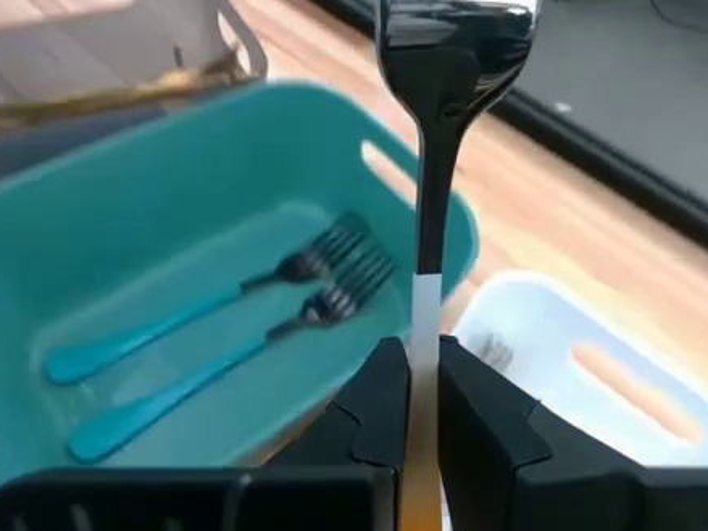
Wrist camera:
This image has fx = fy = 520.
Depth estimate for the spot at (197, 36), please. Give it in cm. 35.8
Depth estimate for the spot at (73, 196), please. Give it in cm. 24.2
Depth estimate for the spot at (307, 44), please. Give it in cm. 43.4
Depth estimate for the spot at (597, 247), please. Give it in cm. 33.0
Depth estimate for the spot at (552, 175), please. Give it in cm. 36.5
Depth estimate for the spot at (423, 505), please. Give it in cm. 8.8
